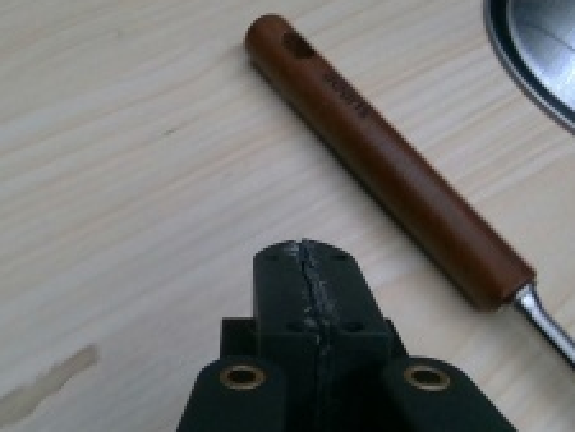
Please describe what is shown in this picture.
The picture shows a dark gripper above a pale wooden surface, on which lie a utensil with a brown wooden handle and, at the upper right, part of a round metallic object.
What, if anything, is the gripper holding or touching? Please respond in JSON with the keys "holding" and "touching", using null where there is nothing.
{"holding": null, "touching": null}
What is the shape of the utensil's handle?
The handle is long, straight and roughly cylindrical, with a rounded end.
which is nearer, the point at (x=555, y=136) or the brown wooden handle @ (x=387, y=164)
The brown wooden handle @ (x=387, y=164)
